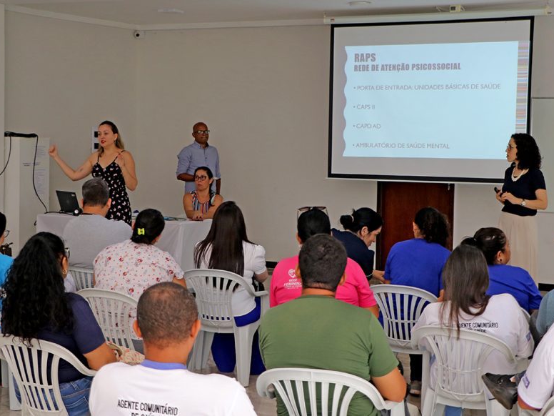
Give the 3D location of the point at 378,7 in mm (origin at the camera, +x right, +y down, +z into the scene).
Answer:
(1047, -2075, 7225)

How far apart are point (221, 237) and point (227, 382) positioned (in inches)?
99.2

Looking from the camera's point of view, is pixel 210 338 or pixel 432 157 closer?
pixel 210 338

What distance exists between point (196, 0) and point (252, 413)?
5951mm

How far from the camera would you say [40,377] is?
2812 mm

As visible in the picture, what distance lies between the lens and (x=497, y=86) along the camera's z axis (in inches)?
276

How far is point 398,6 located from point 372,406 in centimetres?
559

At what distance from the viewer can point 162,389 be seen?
5.89 feet

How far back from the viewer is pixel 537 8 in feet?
22.5

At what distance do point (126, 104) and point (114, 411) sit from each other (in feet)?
24.8

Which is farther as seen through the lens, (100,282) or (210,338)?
(210,338)

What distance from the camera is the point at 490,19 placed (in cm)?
695

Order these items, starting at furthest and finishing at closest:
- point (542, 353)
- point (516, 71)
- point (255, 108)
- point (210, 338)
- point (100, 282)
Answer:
1. point (255, 108)
2. point (516, 71)
3. point (210, 338)
4. point (100, 282)
5. point (542, 353)

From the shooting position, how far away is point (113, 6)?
24.7ft

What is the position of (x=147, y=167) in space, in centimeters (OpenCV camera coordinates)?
(-169, -53, 916)

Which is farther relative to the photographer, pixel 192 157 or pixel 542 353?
pixel 192 157

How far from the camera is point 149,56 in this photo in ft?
29.6

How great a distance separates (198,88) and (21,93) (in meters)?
2.14

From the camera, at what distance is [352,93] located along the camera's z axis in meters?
7.66

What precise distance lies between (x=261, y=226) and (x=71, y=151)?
8.03ft

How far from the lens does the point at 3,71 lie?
7.23 metres

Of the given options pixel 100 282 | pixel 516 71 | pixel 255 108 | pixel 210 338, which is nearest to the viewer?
pixel 100 282

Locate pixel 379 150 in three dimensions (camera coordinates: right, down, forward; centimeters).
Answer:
(112, -63, 760)
